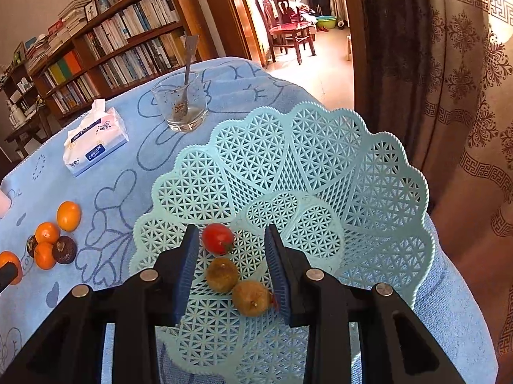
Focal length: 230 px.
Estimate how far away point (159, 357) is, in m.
0.140
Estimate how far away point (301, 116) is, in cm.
19.2
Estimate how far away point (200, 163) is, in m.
0.220
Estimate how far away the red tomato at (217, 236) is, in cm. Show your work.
Real size ≈ 2.6 cm
Endpoints: (216, 254), (219, 223)
Size in pixels = √((219 − 216)² + (254 − 223)²) = 31 px
Depth = focal length × real size / size in pixels = 230 × 2.6 / 31 = 19.3 cm
